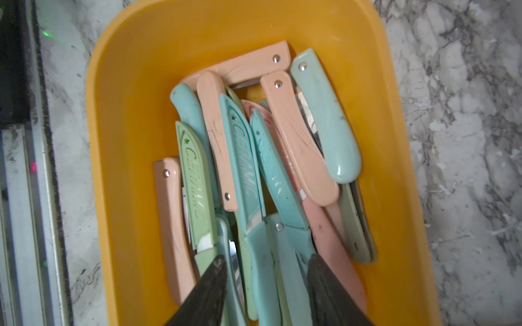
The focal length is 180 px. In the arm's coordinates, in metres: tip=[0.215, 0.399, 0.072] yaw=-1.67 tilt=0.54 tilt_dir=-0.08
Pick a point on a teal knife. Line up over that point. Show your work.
Teal knife: at (258, 254)
Spot straight below the gripper: (264, 242)
Offset right in the image: about -0.004 m
Offset up in the image: about -0.006 m
Image right, in the arm's axes = (cos(yaw), sin(yaw)) = (cos(-1.67), sin(-1.67)) = (-0.099, -0.995)
Image up, in the arm's axes = (-sin(yaw), cos(yaw)) = (0.995, -0.099)
Move = offset right * image right + offset up * image up = -0.004 * (-0.099, -0.995) + (-0.006) * (0.995, -0.099) = (-0.006, 0.005) m
New position = tip + move = (0.215, 0.399) + (-0.006, 0.005) = (0.209, 0.404) m
Length of the move = sqrt((-0.006)^2 + 0.005^2) = 0.008 m
Lined up to begin with (within 0.02 m)? 0.008 < 0.02, so yes
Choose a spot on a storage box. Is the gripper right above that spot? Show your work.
Storage box: at (126, 113)
Spot straight below the gripper: (264, 242)
Offset right in the image: about -0.088 m
Offset up in the image: about 0.081 m
Image right, in the arm's axes = (cos(yaw), sin(yaw)) = (cos(-1.67), sin(-1.67)) = (-0.099, -0.995)
Image up, in the arm's axes = (-sin(yaw), cos(yaw)) = (0.995, -0.099)
Move = offset right * image right + offset up * image up = -0.088 * (-0.099, -0.995) + 0.081 * (0.995, -0.099) = (0.089, 0.080) m
New position = tip + move = (0.215, 0.399) + (0.089, 0.080) = (0.304, 0.479) m
Length of the move = sqrt(0.089^2 + 0.080^2) = 0.120 m
Lined up (within 0.02 m)? 0.120 >= 0.02, so no
